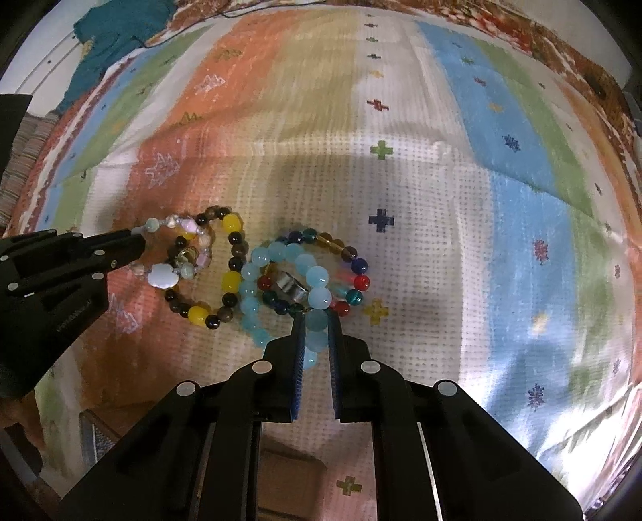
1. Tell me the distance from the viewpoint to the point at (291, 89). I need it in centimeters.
Around 19.6 centimeters.
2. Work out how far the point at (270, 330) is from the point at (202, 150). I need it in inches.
Close to 6.4 inches.
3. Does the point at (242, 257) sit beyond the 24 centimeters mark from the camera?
nope
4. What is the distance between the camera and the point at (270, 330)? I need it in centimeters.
I'd estimate 14.3 centimeters.
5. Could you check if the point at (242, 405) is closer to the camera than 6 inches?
yep
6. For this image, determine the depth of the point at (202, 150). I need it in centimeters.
Somewhere near 18.2 centimeters.
